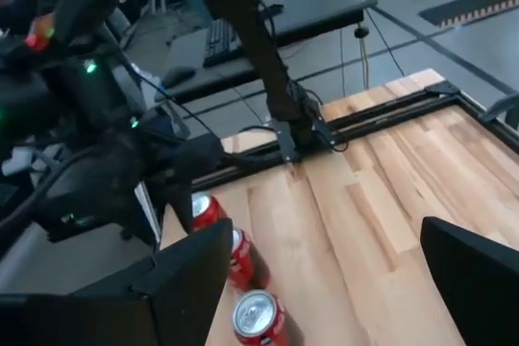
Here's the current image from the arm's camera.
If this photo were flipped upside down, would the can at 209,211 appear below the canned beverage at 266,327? Yes
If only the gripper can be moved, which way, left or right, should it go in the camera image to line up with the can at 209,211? Left
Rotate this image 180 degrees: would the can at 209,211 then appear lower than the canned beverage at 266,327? Yes
